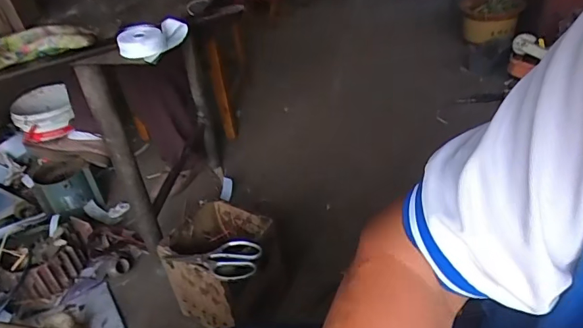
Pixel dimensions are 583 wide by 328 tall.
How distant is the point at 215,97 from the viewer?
1578 millimetres

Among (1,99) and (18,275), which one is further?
(1,99)

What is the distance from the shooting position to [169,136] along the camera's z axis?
1.426 metres

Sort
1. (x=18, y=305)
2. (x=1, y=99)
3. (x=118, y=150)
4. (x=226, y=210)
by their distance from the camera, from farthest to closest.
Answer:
(x=1, y=99), (x=18, y=305), (x=226, y=210), (x=118, y=150)

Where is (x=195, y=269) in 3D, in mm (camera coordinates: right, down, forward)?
(-192, 211, 896)

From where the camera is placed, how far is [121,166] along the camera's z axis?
979 mm

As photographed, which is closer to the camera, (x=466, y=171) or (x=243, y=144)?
(x=466, y=171)

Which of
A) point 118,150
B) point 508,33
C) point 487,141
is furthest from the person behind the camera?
point 508,33

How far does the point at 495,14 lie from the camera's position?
1.618 m

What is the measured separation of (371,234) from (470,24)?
1.759m

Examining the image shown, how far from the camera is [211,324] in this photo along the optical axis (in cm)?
101.5

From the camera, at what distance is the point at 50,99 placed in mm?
1811

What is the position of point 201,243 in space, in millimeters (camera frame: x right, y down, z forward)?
(-198, 175, 989)

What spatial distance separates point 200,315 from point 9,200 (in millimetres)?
918

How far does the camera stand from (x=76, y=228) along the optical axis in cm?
128.6

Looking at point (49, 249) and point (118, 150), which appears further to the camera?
point (49, 249)

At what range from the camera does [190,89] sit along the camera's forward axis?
1.462 metres

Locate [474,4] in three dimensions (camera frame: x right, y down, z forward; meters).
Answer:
(0.656, -0.571, 1.613)

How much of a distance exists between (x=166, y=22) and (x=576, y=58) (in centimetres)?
73.0

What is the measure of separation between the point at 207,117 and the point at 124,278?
57.8 centimetres

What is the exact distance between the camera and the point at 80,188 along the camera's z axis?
4.713 feet

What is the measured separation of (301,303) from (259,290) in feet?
0.353

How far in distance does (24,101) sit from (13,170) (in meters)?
0.328
